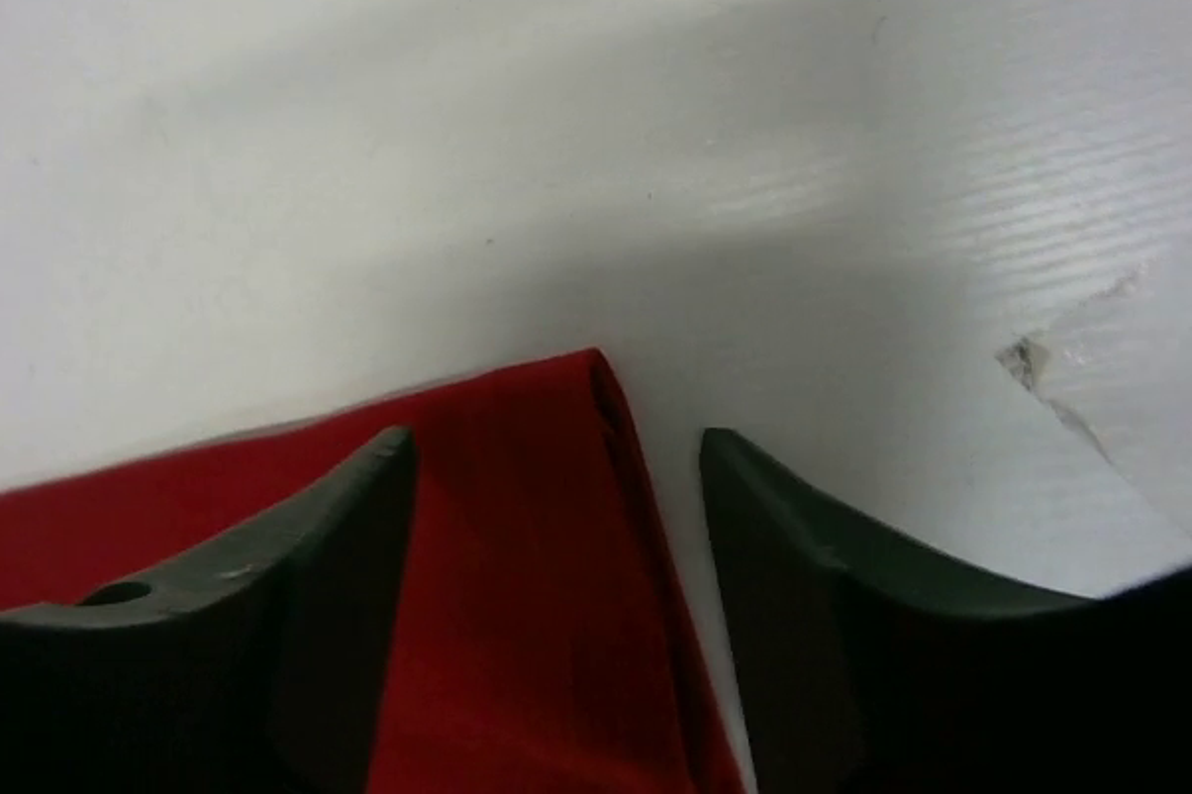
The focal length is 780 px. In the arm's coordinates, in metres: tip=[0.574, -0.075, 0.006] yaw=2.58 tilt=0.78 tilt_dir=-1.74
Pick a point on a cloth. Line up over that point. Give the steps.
Cloth: at (547, 670)
Going straight down, the gripper lands at: (580, 429)
Gap right in the picture ≈ -0.008 m
Gap up in the picture ≈ -0.056 m
Picture right, in the arm's axes = (cos(yaw), sin(yaw)) = (cos(2.58), sin(2.58)) = (-0.846, 0.533)
Picture up, in the arm's axes = (-sin(yaw), cos(yaw)) = (-0.533, -0.846)
Move = gap right × picture right + gap up × picture up = -0.008 × (-0.846, 0.533) + (-0.056) × (-0.533, -0.846) = (0.037, 0.043) m
Target = tip + move = (0.574, -0.075) + (0.037, 0.043) = (0.611, -0.032) m
Length of the move = √(0.037² + 0.043²) = 0.057 m
Lined up already (within 0.02 m)? 0.057 ≥ 0.02, so no
